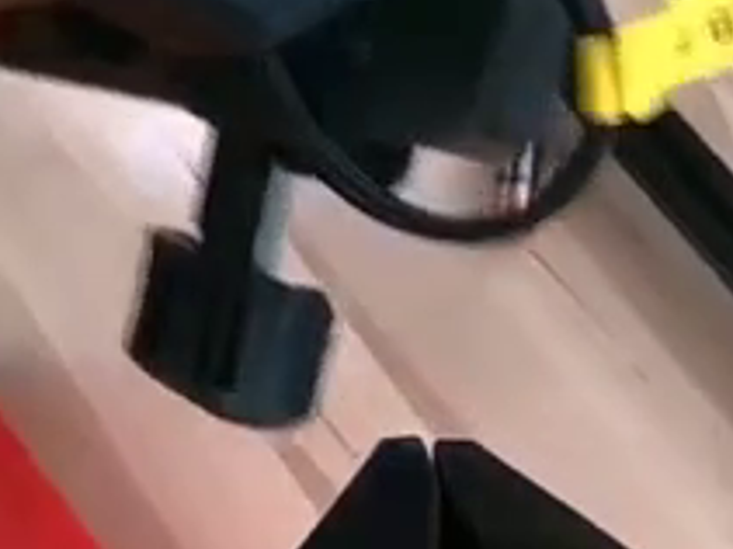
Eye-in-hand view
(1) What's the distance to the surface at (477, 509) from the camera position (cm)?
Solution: That's 8.8 centimeters.
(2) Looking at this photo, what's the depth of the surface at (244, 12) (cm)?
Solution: About 12.1 centimeters.
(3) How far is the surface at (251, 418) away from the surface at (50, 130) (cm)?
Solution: Roughly 20.0 centimeters.
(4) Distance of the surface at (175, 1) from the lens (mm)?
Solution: Depth: 118 millimeters.
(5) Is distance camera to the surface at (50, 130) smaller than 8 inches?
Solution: No
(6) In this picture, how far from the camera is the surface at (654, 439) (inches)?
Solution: I'd say 13.0 inches.
